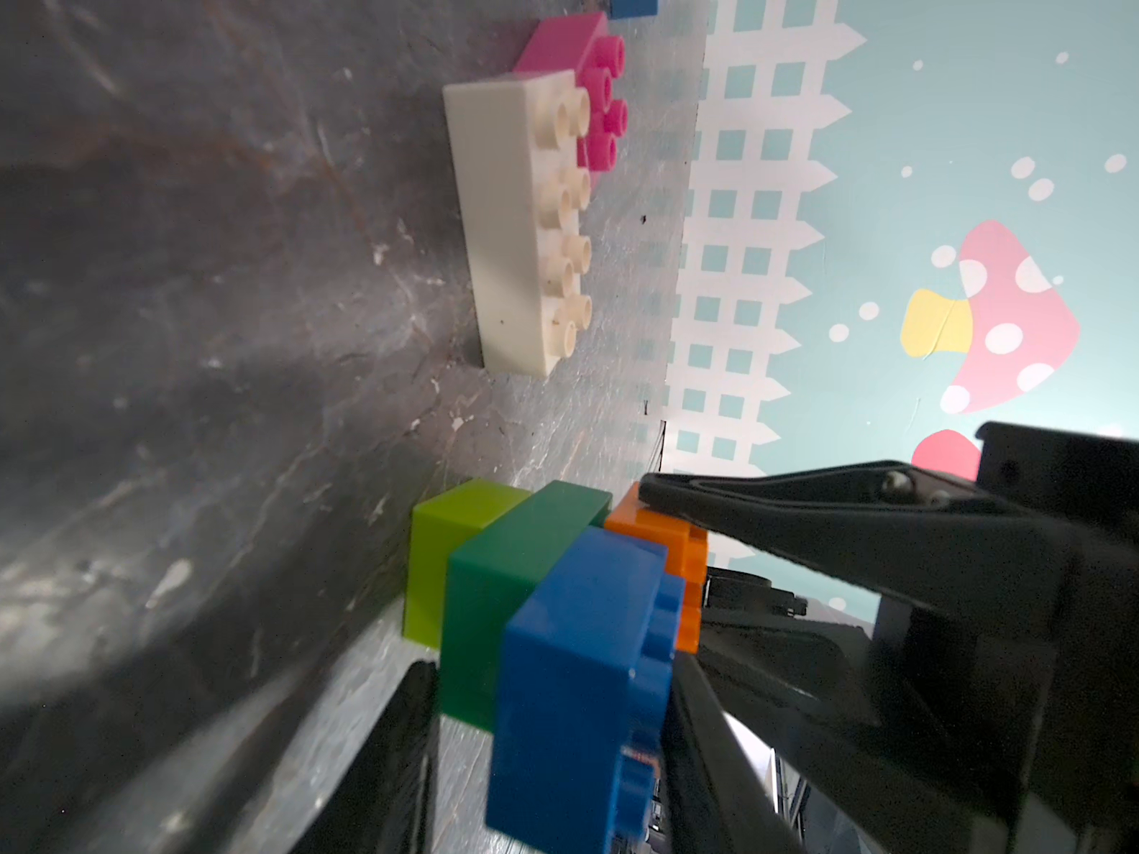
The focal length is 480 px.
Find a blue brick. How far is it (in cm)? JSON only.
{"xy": [595, 627], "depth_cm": 8.3}
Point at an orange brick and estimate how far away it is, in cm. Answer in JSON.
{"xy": [633, 519], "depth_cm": 13.5}
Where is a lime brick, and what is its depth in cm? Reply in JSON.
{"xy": [451, 516], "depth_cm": 11.2}
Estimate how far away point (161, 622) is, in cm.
6.2
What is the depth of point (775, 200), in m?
0.560
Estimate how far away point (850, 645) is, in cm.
14.1
